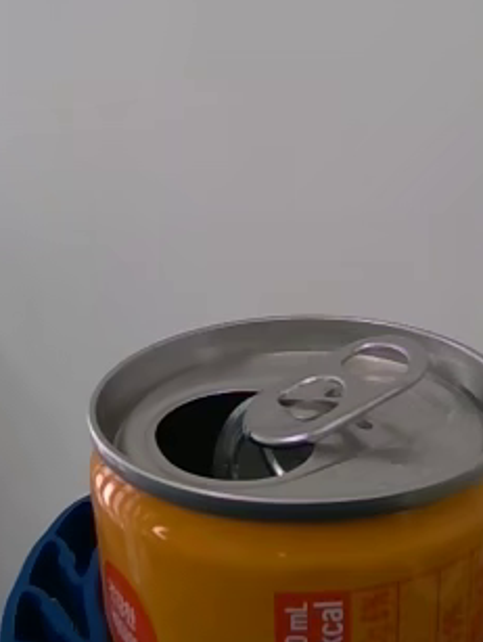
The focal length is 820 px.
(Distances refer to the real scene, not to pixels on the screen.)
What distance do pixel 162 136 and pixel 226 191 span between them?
0.045m

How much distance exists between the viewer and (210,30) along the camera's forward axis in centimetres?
35.0

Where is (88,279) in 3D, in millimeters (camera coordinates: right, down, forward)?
(-85, -25, 467)

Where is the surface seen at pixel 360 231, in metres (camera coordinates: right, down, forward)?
(0.049, -0.037, 0.334)

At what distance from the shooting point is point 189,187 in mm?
391

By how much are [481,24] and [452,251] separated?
85 millimetres

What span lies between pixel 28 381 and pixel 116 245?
144mm

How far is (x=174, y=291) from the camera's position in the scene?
16.65 inches

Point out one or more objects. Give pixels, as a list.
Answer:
- can (304, 569)

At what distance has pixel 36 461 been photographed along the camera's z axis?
56.8 cm

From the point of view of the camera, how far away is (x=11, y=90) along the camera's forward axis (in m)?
0.452

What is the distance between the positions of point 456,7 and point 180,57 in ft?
0.459

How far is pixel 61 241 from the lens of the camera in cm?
47.0

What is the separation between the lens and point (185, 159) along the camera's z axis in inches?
15.26

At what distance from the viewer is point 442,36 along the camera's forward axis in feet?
0.924
